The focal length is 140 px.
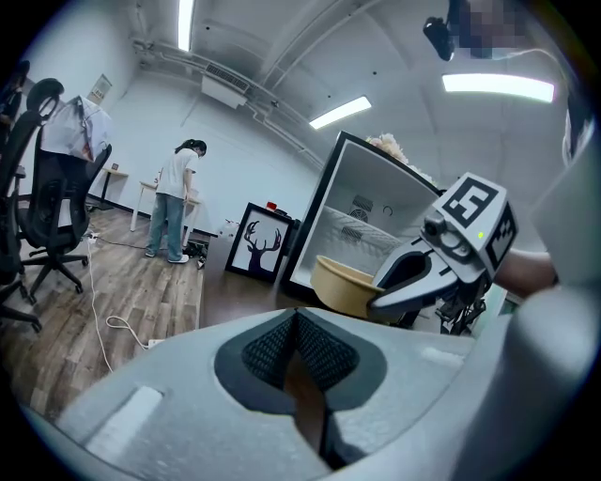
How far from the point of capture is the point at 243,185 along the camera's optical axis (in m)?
2.947

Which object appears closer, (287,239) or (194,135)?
(287,239)

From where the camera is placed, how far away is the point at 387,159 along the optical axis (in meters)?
0.342

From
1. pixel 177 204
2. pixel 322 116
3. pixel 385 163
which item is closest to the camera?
pixel 385 163

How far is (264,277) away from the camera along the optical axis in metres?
0.411

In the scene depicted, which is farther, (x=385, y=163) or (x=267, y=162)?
(x=267, y=162)

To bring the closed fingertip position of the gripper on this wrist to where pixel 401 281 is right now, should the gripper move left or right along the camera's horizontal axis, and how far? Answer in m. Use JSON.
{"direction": "right", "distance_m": 0.137}

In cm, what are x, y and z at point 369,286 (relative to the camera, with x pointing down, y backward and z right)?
(5.6, -15.0, 8.4)

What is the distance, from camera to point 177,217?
4.420ft

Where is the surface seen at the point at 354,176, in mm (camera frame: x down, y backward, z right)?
(-228, -476, 210)

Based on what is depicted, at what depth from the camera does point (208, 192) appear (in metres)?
2.603

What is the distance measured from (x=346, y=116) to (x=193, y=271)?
10.244ft

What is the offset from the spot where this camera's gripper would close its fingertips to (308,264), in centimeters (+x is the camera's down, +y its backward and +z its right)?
(5.0, -44.1, 3.6)

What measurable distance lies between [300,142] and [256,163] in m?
1.156

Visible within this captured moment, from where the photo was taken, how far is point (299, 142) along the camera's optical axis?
300.2cm

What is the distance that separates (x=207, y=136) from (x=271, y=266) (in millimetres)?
3417

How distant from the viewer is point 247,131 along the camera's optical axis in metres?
2.662

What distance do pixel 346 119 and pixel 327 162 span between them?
3.649 metres

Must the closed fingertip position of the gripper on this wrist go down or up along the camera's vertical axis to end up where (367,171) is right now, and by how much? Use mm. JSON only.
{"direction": "up", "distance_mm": 277}

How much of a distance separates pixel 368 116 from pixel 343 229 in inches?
135.42

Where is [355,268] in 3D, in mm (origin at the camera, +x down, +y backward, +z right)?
(128, -572, 248)

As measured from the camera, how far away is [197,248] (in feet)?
6.324

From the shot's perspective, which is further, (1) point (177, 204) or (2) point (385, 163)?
(1) point (177, 204)

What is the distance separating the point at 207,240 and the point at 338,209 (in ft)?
9.049

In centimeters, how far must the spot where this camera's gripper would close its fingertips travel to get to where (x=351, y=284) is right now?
6.9

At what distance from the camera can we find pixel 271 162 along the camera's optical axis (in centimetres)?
313.0

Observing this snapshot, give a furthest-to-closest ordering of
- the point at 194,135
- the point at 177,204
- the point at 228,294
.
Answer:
the point at 194,135 > the point at 177,204 > the point at 228,294
